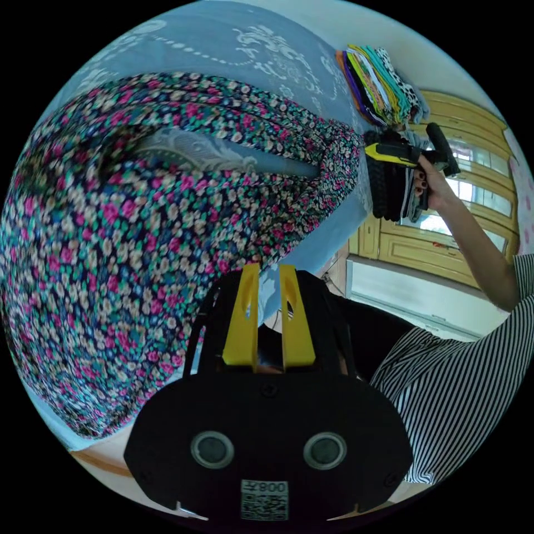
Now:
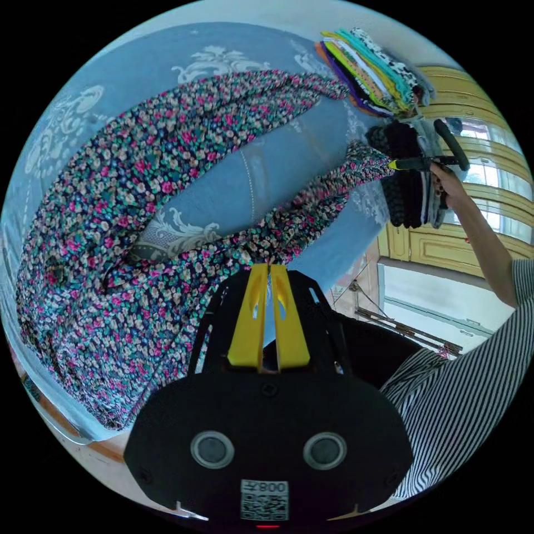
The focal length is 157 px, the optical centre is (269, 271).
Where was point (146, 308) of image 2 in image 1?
[154, 233]
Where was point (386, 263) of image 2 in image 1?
[355, 260]
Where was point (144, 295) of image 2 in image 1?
[157, 213]
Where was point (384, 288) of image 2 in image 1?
[351, 283]
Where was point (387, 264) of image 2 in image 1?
[356, 261]
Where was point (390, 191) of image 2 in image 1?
[377, 185]
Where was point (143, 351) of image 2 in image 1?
[132, 309]
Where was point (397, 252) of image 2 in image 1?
[367, 251]
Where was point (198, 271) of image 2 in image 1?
[231, 199]
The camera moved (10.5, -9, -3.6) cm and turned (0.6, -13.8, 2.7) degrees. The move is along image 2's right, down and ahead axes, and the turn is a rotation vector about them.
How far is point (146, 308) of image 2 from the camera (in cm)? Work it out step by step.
Same point in image 1: (154, 233)
Lens distortion: too large to triangulate
Depth by eye ≈ 19.6 cm
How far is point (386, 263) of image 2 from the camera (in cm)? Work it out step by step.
Same point in image 1: (355, 260)
Lens distortion: too large to triangulate
Depth by eye ≈ 152.4 cm
